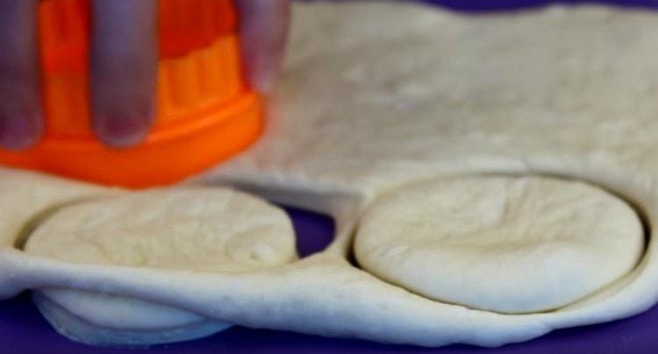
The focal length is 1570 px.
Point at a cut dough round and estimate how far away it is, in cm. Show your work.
Position in the image: (499, 242)
Edge pixels: (357, 239), (641, 242)
Size in pixels = √((641 - 357)² + (242 - 239)²) = 284 px
Actual size ≈ 7.4 cm
Depth = focal length · actual size / size in pixels = 1570 · 7.4 / 284 = 40.9 cm
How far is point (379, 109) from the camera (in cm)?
49.7
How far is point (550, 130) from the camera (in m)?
0.467
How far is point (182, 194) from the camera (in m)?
0.435
